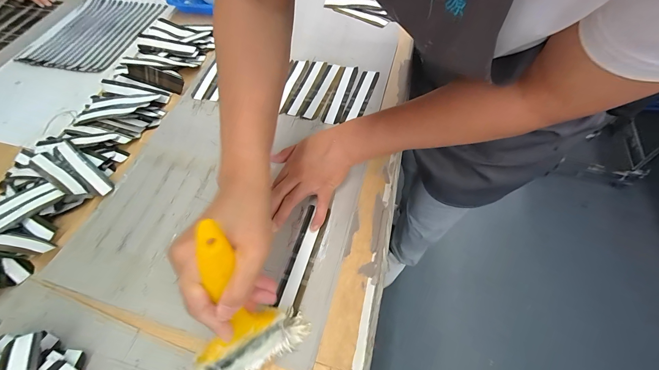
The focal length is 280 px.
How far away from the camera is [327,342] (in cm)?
29.2

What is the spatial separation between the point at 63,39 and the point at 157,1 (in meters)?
0.22

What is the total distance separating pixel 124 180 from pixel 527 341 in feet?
5.23

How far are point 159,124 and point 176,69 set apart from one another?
13.4 centimetres

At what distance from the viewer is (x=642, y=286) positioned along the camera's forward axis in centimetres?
106.0

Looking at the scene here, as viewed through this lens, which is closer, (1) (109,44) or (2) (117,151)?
(2) (117,151)

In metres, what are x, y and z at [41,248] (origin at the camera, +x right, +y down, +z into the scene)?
(-0.374, 0.083, 0.360)

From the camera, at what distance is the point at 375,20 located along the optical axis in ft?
1.91

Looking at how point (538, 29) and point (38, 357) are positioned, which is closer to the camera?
point (538, 29)

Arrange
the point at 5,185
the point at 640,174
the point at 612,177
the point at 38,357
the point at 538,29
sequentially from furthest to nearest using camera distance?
the point at 612,177, the point at 640,174, the point at 5,185, the point at 38,357, the point at 538,29

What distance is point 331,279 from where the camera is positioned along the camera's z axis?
0.33 metres

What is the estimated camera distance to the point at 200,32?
0.59 meters

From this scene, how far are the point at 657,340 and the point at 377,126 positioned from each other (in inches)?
55.14

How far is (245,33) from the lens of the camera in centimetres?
25.8

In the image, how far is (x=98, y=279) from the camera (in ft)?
1.15

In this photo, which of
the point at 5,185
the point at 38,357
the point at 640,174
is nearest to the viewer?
the point at 38,357

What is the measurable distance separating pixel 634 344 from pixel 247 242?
1.50 meters

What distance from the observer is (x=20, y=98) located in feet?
1.84

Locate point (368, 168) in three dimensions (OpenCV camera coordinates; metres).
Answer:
(0.056, -0.024, 0.396)

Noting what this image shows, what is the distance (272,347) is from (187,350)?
0.350 ft

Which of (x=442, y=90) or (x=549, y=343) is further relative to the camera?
(x=549, y=343)

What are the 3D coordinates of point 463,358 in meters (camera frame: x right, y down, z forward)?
(0.643, 0.832, 1.327)

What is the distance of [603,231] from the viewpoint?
3.888 feet
